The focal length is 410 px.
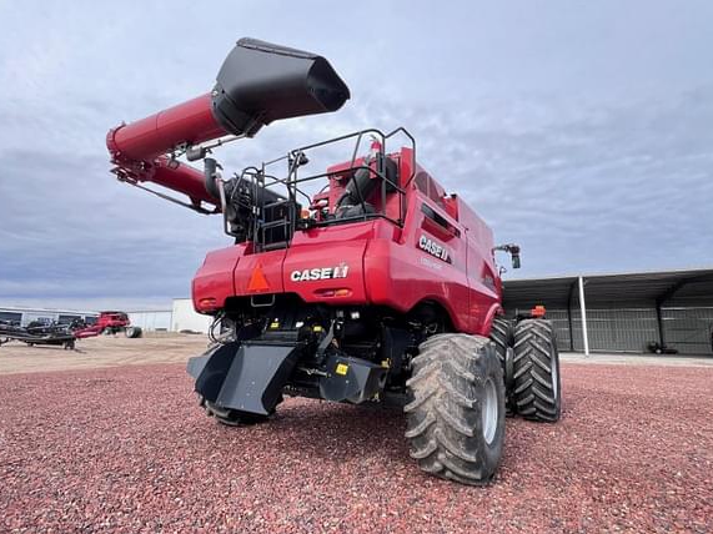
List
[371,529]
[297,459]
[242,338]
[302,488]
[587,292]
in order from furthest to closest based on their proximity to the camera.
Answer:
[587,292] > [242,338] > [297,459] > [302,488] > [371,529]

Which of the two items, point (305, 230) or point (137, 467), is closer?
point (137, 467)

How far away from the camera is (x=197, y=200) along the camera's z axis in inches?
207

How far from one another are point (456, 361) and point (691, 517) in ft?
5.18

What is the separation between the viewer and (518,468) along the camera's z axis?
10.7 feet

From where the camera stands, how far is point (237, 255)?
4.04 metres

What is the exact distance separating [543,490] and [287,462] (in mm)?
1890

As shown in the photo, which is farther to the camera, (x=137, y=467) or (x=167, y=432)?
(x=167, y=432)

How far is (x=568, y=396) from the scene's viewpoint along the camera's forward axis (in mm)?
7210

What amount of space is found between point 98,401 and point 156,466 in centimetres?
370

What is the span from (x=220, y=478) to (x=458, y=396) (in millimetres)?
1796

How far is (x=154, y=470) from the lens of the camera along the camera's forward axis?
2994mm

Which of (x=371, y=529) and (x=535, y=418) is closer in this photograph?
(x=371, y=529)

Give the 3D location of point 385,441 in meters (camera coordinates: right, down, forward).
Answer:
(0.27, 1.66, 3.89)

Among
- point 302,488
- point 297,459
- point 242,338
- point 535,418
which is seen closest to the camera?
point 302,488

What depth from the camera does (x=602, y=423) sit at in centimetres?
501

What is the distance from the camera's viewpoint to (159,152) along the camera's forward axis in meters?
4.42

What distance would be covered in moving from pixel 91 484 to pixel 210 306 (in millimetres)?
1809

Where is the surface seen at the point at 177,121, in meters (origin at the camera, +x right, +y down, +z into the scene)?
(-1.82, -1.48, 4.17)

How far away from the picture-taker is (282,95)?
3.53 meters

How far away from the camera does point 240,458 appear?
10.9 feet

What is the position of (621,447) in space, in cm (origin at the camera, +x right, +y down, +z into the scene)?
(249, 170, 390)

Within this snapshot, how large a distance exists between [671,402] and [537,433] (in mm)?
3863
